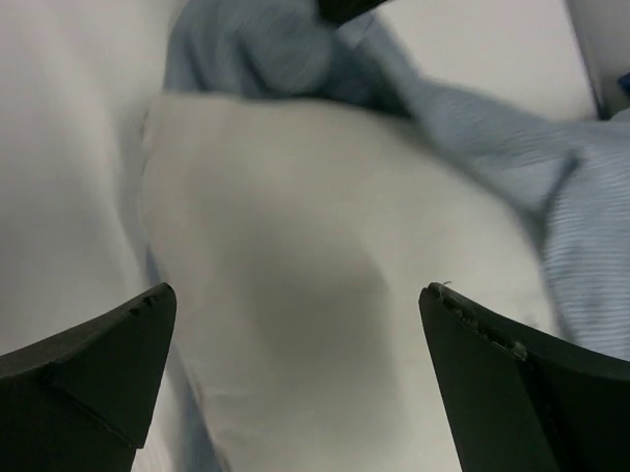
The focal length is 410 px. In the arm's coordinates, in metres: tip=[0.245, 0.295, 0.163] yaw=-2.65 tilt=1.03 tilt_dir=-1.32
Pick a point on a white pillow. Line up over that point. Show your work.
White pillow: pixel (301, 219)
Spot straight below the gripper: (263, 293)
Gap right in the image ~ 0.016 m
Gap up in the image ~ 0.034 m
Image right, in the arm's axes = (cos(yaw), sin(yaw)) = (cos(-2.65), sin(-2.65)) = (-0.882, -0.472)
Image up, in the arm's axes = (-sin(yaw), cos(yaw)) = (0.472, -0.882)
Move = gap right * image right + gap up * image up = 0.016 * (-0.882, -0.472) + 0.034 * (0.472, -0.882) = (0.002, -0.038) m
New position = tip + move = (0.245, 0.295) + (0.002, -0.038) = (0.247, 0.257) m
Distance to move = sqrt(0.002**2 + (-0.038)**2) = 0.038 m
Lined up before the move (within 0.02 m)? 0.038 >= 0.02, so no
